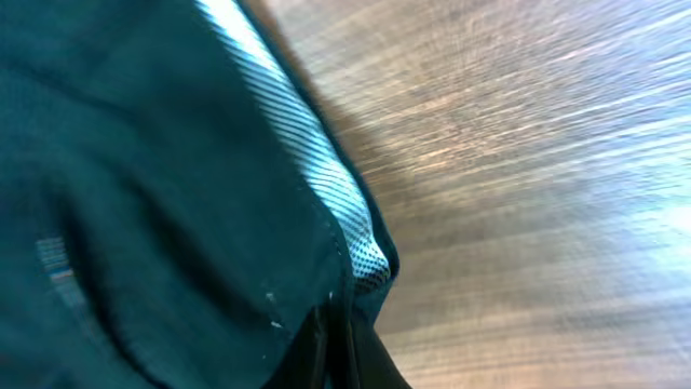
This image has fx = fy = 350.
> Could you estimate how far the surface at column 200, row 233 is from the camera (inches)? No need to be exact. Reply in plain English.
Seen from the camera, the surface at column 200, row 233 lies at a depth of 5 in.
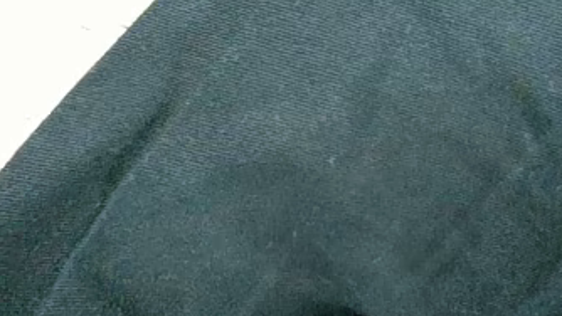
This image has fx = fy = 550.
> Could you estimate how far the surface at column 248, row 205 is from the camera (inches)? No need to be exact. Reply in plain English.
Seen from the camera, the surface at column 248, row 205 lies at a depth of 4 in.
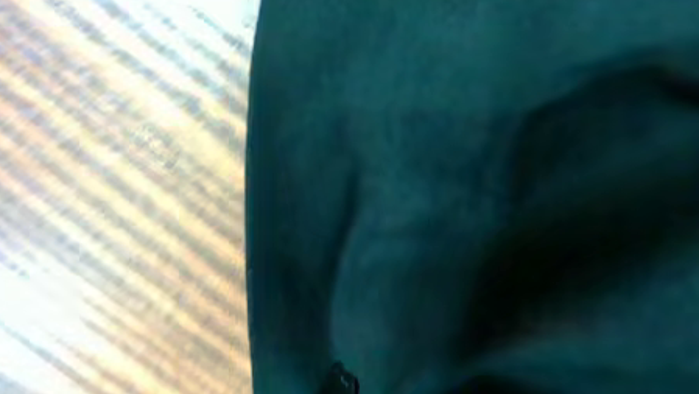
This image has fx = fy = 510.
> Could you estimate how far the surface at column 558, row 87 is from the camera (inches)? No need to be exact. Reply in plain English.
Seen from the camera, the surface at column 558, row 87 lies at a depth of 4 in.
